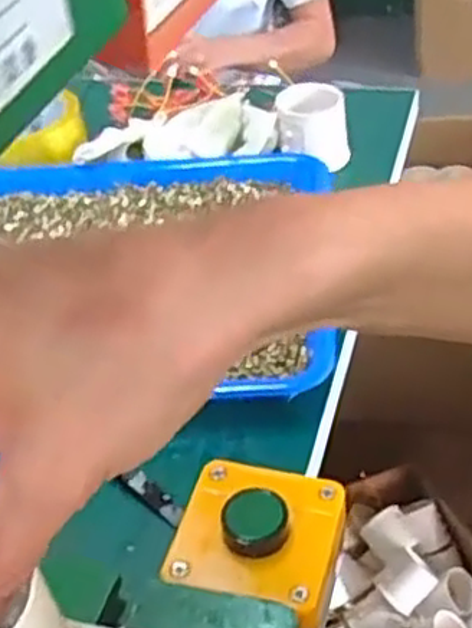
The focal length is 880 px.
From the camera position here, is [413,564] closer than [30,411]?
No

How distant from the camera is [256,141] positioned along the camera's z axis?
2.263 feet

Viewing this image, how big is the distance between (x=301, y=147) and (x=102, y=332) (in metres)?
0.48

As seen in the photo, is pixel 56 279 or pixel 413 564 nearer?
pixel 56 279

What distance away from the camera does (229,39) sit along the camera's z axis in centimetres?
140.8

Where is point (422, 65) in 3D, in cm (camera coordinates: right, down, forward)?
(47.9, -63.9, 223.1)

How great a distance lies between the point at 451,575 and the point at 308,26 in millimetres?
942

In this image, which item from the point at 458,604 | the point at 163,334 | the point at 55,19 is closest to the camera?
the point at 55,19

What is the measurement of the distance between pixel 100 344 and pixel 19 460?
0.04 metres

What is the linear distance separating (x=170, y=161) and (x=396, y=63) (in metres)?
1.91

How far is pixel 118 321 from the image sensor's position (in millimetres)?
207

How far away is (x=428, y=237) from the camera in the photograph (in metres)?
0.24

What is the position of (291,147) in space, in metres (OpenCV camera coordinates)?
(0.043, -0.126, 0.666)

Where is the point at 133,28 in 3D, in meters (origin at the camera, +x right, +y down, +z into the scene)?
(-0.020, -0.057, 0.179)

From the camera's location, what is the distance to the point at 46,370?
0.21m

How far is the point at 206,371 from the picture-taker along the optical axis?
0.699 ft

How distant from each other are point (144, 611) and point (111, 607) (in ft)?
0.08

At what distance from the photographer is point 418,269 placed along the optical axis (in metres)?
0.24

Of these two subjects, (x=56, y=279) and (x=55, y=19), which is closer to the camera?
(x=55, y=19)

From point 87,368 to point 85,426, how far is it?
14 millimetres

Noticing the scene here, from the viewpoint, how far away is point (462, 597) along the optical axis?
0.91 meters

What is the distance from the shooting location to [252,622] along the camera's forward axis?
341mm

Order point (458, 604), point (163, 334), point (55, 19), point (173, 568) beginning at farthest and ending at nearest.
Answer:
point (458, 604)
point (173, 568)
point (163, 334)
point (55, 19)
